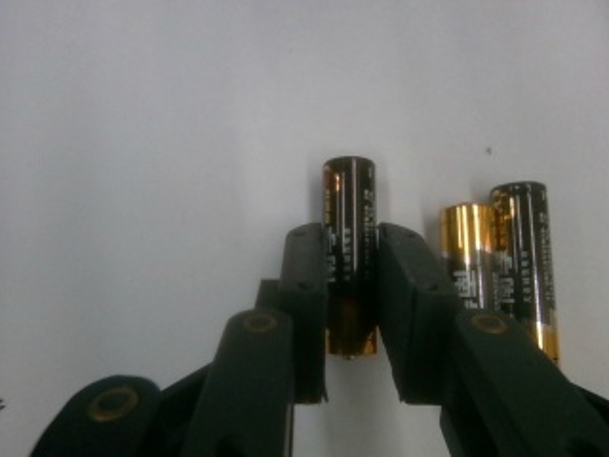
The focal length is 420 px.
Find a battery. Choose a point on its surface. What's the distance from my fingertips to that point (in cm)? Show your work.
Where the fingertips would meet: pixel (344, 252), depth ≈ 11.2 cm
Battery: pixel (349, 189), depth ≈ 9.0 cm
Ahead = object depth - fingertip depth = 9.0 - 11.2 = -2.2 cm
Right of the fingertips ≈ -0.1 cm
Down from the fingertips ≈ -1.5 cm
Straight-line distance = sqrt(ahead^2 + right^2 + down^2) = sqrt((-2.2)^2 + (-0.1)^2 + (-1.5)^2) = 2.7 cm
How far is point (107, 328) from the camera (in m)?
0.110
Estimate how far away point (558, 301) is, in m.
0.114
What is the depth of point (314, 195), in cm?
11.7
